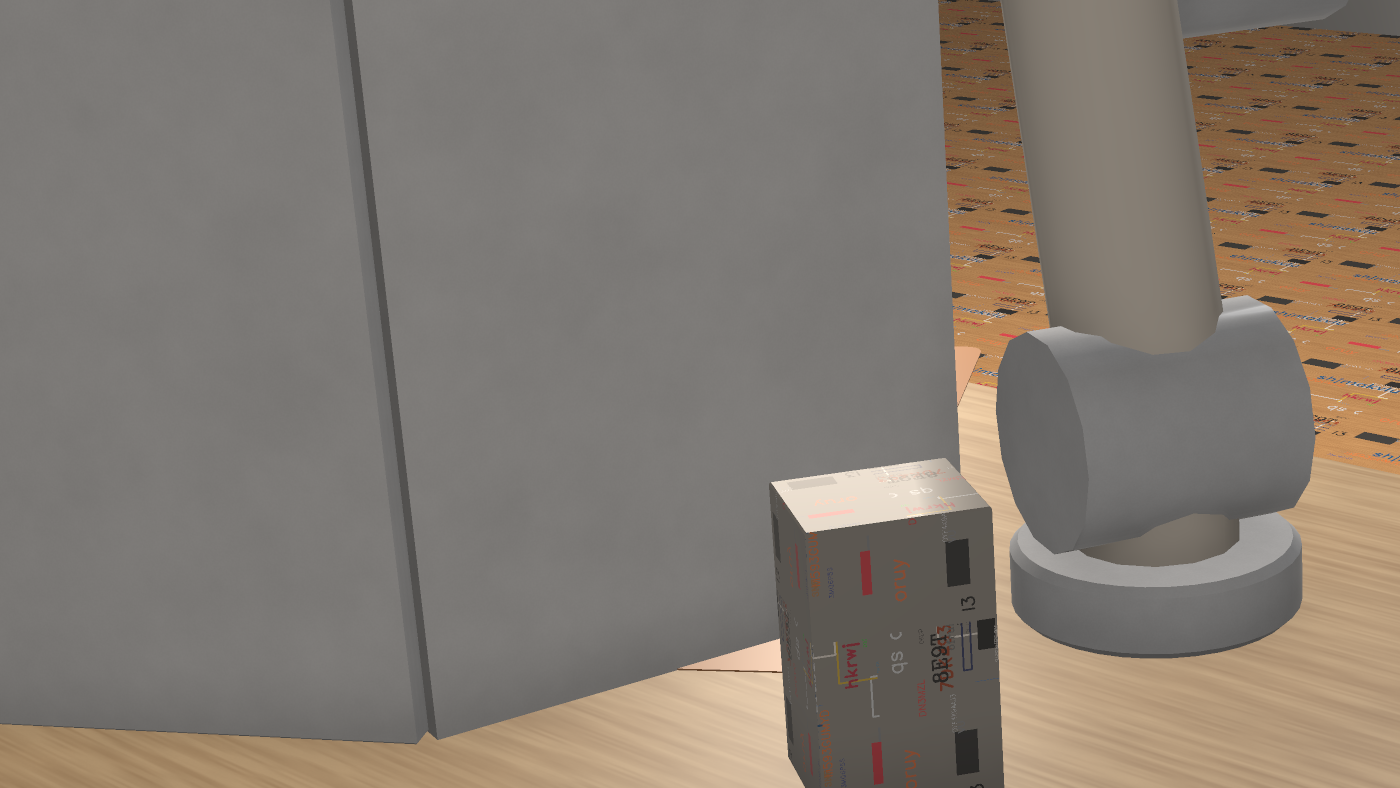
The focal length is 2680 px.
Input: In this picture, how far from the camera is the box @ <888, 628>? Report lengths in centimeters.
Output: 106.7
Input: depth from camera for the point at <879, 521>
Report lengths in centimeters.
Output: 105.4
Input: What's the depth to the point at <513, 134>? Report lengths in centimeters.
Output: 113.8
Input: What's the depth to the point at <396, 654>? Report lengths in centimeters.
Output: 117.0
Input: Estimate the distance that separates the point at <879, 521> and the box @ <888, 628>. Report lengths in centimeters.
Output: 4.5
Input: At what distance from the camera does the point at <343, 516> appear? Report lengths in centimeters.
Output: 115.5
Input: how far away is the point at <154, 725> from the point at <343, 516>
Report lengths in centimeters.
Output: 14.8
